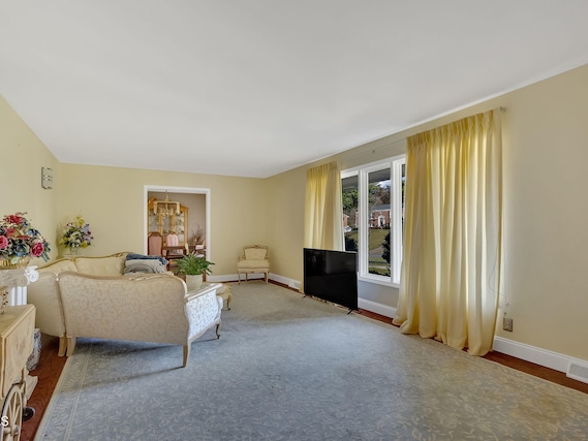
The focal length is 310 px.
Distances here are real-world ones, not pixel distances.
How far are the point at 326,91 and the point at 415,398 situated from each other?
2.72 m

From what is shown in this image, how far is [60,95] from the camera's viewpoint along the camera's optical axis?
9.73 ft

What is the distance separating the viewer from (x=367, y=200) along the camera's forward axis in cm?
510

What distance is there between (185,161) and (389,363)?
5.04m

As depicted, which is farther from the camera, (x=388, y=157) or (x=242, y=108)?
(x=388, y=157)

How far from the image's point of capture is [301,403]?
7.65 ft

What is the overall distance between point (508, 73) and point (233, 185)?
19.9ft

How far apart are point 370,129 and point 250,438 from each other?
12.0 feet

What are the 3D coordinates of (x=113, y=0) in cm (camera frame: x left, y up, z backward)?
(100, 122, -170)

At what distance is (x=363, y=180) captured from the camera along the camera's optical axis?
5.11 m

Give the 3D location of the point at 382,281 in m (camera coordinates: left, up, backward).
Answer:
(-1.32, -0.91, -4.68)

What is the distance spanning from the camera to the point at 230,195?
773 cm

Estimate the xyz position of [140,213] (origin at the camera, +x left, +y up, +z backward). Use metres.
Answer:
(3.38, 0.16, -6.74)

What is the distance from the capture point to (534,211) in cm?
299

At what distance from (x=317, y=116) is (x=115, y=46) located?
2122mm

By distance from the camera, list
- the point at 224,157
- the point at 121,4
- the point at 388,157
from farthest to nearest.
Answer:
the point at 224,157 > the point at 388,157 > the point at 121,4

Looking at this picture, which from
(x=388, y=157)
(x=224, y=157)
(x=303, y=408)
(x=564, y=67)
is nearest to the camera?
(x=303, y=408)

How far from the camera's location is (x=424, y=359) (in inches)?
123

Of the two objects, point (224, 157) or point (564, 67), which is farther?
point (224, 157)

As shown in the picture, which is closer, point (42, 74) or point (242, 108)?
point (42, 74)

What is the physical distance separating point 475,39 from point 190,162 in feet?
17.2

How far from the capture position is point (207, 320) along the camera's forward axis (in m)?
3.39

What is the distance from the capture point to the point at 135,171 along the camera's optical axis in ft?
22.0
